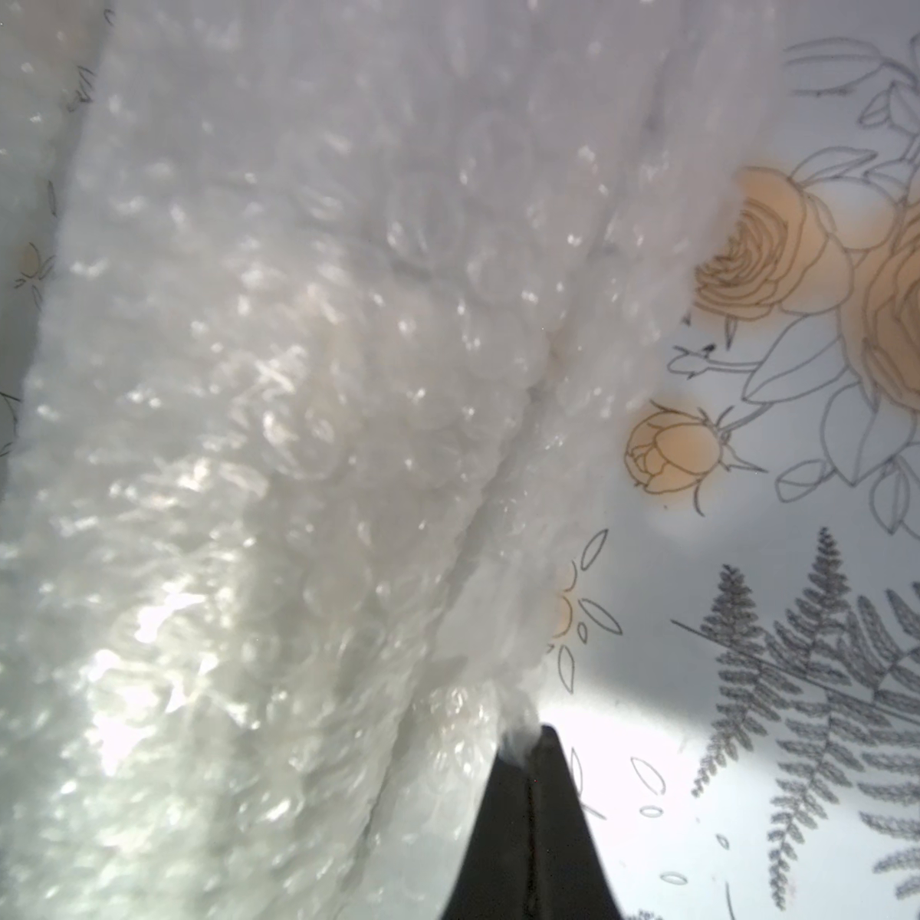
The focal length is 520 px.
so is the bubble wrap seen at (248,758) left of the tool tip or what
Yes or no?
Yes
